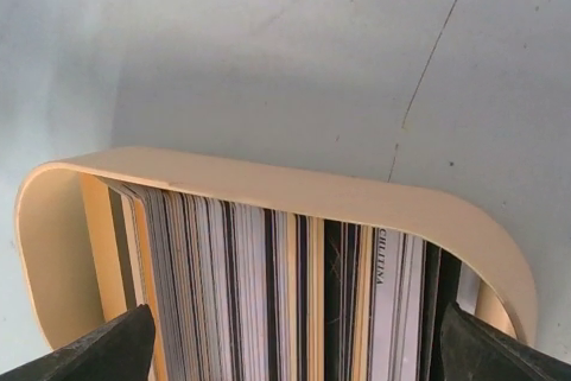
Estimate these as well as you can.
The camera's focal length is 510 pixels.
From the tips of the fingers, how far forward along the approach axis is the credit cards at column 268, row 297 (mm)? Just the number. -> 16
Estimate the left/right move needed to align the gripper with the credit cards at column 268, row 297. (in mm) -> 9 left
